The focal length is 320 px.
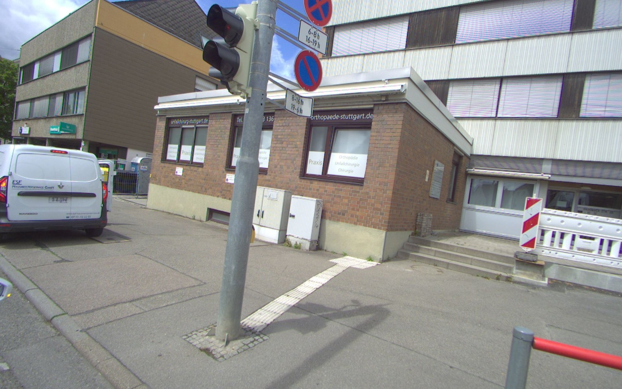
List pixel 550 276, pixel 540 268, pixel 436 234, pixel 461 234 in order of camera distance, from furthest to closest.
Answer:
pixel 461 234 → pixel 436 234 → pixel 550 276 → pixel 540 268

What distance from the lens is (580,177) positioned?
432 inches

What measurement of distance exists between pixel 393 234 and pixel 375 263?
82 centimetres

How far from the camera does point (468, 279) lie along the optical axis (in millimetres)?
6409

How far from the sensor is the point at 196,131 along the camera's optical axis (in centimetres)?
1214

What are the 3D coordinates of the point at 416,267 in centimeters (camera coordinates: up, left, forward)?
(-138, -231, 713)

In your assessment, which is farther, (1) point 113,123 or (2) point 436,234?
(1) point 113,123

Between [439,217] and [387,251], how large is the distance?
391cm

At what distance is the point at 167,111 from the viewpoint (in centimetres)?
1319

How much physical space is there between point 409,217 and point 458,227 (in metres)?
5.67

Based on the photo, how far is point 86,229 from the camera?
6272 millimetres

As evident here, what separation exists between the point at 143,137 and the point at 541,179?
72.3 feet

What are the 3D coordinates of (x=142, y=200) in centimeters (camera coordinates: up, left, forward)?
(14, 907, 1707)

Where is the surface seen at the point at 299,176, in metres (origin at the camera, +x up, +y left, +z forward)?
(0.71, 0.36, 8.81)

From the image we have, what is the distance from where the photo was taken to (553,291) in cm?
601

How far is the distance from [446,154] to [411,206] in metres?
3.04

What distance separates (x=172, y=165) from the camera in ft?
41.8

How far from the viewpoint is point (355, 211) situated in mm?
7702

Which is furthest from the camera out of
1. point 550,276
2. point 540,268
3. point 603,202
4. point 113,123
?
point 113,123

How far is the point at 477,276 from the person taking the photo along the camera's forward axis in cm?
681

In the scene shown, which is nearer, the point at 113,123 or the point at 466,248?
the point at 466,248

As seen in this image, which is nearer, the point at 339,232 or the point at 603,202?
the point at 339,232

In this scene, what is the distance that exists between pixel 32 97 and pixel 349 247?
30862mm
